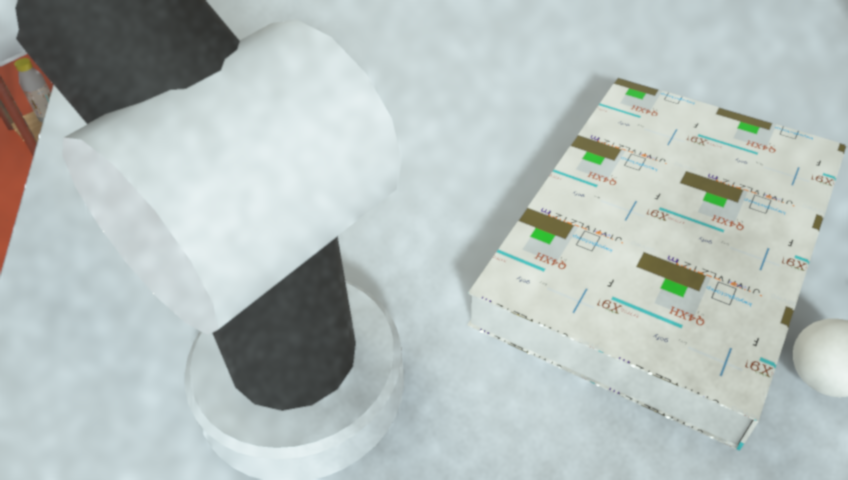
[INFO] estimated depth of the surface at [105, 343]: 448mm
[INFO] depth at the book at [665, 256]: 439mm
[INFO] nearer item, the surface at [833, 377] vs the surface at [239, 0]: the surface at [833, 377]
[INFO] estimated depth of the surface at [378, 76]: 628mm
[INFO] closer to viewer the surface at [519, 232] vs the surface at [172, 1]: the surface at [172, 1]
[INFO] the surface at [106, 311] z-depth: 465mm
